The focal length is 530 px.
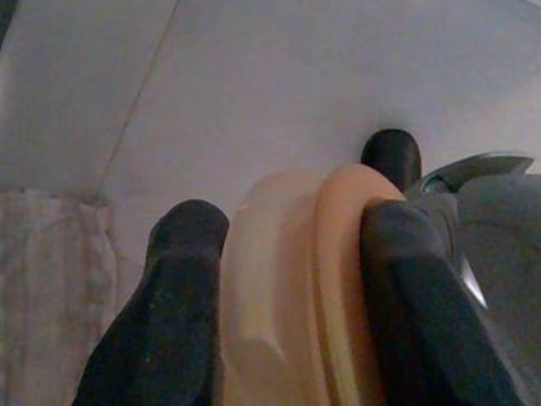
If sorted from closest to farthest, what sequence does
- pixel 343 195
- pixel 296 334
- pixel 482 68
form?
1. pixel 296 334
2. pixel 343 195
3. pixel 482 68

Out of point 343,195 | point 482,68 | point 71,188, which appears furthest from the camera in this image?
point 71,188

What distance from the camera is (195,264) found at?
0.235ft

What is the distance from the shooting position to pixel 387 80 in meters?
0.61

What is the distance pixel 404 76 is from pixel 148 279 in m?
0.58

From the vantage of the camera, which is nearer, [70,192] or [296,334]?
[296,334]

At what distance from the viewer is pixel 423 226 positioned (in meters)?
0.08

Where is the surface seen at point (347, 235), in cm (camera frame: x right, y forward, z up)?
(1.2, 8.3, -0.5)

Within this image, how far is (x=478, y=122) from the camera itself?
604 mm

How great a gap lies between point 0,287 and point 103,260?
6.11 inches

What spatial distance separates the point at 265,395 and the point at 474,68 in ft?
1.96

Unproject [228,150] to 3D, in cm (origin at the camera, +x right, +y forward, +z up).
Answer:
(-5.3, 64.9, 6.4)

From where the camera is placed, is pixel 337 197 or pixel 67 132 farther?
pixel 67 132

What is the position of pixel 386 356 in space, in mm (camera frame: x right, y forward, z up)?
(15, 67, -20)

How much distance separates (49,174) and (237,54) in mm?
289

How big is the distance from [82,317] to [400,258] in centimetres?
70.4

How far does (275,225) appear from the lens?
86mm

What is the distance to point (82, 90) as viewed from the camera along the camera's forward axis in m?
0.65

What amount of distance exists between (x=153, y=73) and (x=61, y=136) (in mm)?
147

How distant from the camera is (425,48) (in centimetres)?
59.3

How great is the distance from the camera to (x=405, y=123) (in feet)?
2.01

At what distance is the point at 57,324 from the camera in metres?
0.71

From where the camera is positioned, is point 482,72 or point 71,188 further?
point 71,188
